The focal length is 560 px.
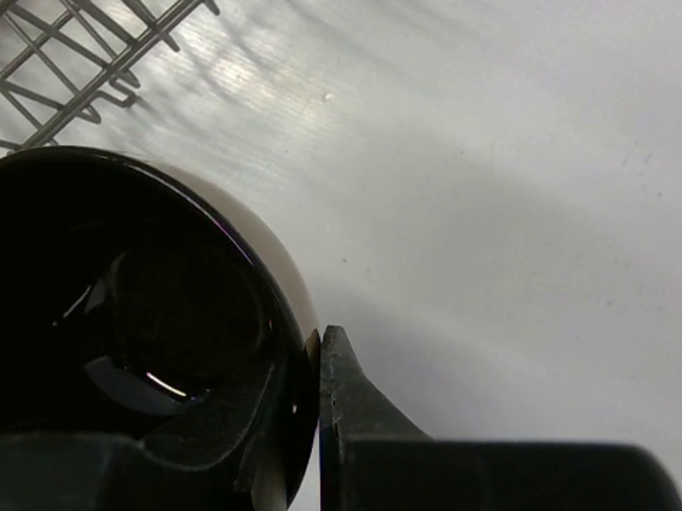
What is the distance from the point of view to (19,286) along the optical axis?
0.523 feet

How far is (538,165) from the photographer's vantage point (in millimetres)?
337

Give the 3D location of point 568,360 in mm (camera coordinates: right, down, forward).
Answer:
(140, 65, 346)

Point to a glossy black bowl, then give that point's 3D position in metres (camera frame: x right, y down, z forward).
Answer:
(104, 299), at (-0.077, 0.014, 0.180)

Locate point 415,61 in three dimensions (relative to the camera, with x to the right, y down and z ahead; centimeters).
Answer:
(4.4, -11.5, 33.5)

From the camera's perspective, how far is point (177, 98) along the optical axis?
342 millimetres

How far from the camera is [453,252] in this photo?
0.343 meters

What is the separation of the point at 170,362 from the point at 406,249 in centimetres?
19.0

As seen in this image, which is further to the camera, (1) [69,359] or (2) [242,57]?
(2) [242,57]

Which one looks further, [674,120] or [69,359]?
[674,120]

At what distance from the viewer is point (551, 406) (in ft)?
1.143

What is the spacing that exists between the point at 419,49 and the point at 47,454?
1.102ft

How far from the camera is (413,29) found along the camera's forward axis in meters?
0.333

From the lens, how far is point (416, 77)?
33.5 cm

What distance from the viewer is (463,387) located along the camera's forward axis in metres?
0.349

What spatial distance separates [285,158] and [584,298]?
20.1 cm

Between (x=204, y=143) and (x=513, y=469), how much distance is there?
336 millimetres

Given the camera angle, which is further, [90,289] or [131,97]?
[131,97]
